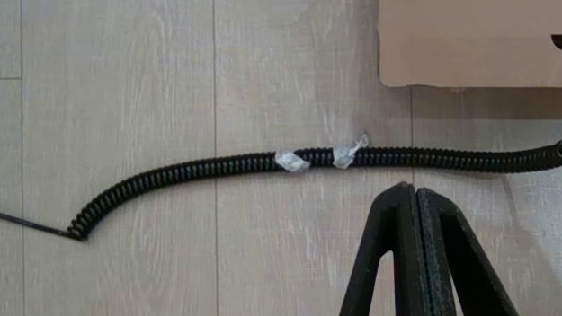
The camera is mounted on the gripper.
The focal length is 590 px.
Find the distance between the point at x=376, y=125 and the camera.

63.8 centimeters

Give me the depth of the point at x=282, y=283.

63.2 centimeters

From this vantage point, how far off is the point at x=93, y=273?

66.9 centimeters

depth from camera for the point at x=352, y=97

64.6 centimeters

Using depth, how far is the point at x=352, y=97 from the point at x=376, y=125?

4.0 centimeters

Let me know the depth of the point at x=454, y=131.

62.3 centimeters

